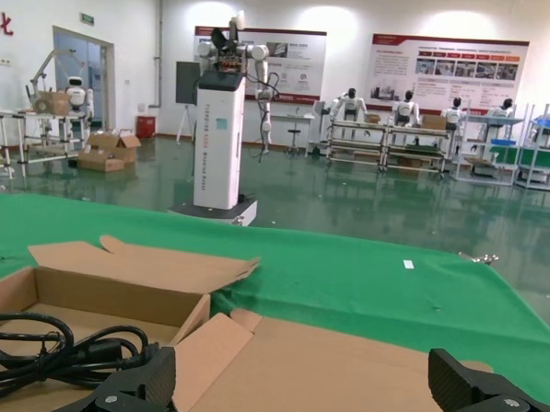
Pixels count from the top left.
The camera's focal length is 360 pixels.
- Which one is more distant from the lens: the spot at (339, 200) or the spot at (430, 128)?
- Probably the spot at (430, 128).
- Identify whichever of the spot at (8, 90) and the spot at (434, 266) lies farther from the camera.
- The spot at (8, 90), I'd say.
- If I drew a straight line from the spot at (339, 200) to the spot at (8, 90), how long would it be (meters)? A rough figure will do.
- 4.5 m
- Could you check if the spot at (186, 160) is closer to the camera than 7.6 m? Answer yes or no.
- Yes
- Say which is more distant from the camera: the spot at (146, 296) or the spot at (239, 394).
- The spot at (146, 296) is deeper.
